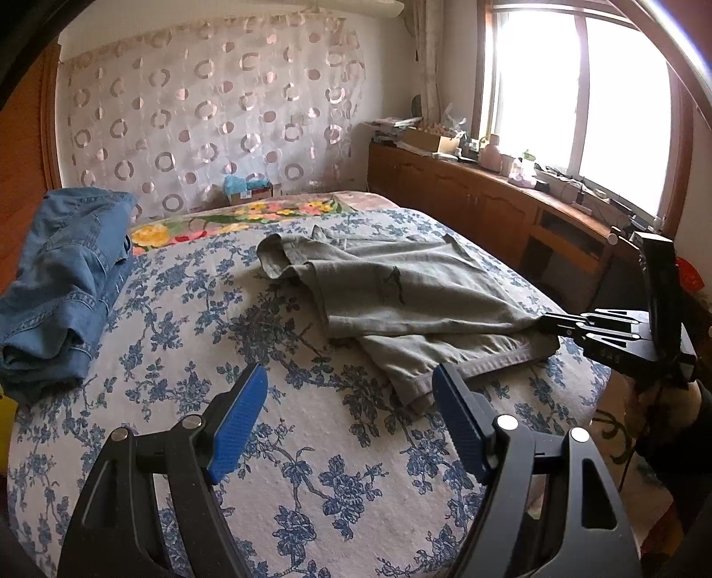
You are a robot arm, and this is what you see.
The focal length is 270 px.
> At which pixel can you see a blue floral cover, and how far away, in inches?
(200, 311), 9.9 inches
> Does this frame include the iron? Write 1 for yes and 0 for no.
0
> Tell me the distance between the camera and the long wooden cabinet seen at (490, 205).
approximately 48.9 inches
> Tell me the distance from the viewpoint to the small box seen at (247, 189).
approximately 63.4 inches
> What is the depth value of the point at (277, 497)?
approximately 5.0 inches
